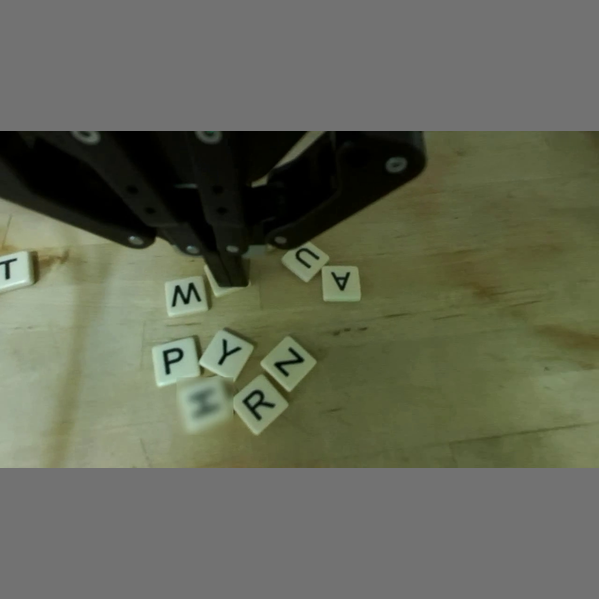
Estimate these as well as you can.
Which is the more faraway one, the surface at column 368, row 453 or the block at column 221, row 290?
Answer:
block at column 221, row 290
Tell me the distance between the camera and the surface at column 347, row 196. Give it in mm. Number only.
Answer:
97
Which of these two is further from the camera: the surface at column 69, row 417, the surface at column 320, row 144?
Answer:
surface at column 69, row 417
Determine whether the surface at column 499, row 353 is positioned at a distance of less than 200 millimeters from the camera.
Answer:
yes
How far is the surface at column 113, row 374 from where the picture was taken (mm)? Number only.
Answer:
153
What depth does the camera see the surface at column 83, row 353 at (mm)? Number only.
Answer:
156
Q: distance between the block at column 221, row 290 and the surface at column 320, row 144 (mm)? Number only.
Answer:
94
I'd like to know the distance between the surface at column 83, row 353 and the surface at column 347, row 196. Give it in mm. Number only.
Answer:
137
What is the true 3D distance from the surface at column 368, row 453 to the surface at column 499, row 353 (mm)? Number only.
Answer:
80
